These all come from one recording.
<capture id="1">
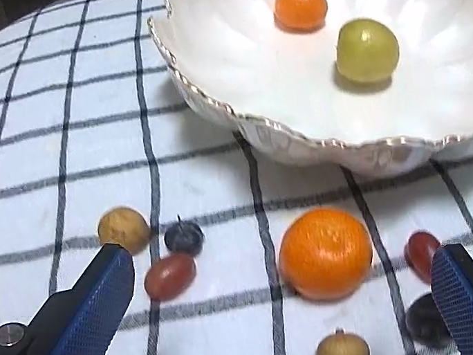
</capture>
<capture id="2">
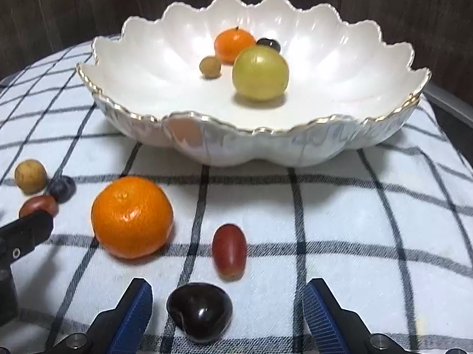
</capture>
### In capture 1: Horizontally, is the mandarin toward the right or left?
right

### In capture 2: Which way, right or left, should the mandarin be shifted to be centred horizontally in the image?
right

